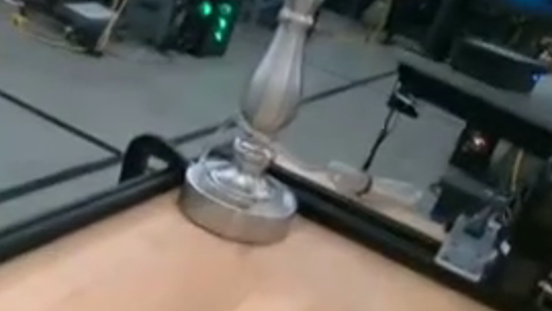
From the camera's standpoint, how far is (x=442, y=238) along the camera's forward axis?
0.837 metres

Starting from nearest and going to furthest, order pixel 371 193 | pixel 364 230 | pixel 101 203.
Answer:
pixel 101 203 → pixel 364 230 → pixel 371 193

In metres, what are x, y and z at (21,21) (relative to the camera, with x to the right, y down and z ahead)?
(-1.689, -0.884, 4.349)

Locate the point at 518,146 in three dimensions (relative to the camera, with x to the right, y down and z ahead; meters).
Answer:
(0.375, -0.010, 1.104)

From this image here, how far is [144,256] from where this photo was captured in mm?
577

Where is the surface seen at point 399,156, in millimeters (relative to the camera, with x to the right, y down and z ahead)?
(668, 19, 3807)

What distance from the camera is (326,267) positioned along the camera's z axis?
675mm

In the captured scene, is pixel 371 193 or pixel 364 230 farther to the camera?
pixel 371 193

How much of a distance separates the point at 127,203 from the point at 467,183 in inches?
118.50

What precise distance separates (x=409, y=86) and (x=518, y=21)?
200mm

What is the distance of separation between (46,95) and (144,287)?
9.741 ft

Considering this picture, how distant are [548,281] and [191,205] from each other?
38.3cm

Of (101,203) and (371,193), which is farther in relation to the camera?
(371,193)

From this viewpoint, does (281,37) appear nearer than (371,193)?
Yes

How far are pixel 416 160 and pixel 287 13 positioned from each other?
325.2 centimetres

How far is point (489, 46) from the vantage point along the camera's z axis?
1.203 m

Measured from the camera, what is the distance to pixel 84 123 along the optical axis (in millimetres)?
3102

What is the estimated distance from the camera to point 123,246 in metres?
0.580

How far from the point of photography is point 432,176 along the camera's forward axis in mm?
3681

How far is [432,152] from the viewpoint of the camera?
389.2cm

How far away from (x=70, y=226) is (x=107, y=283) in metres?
0.080

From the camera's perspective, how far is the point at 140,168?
0.756 m

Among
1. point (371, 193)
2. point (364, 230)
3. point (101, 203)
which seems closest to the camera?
point (101, 203)
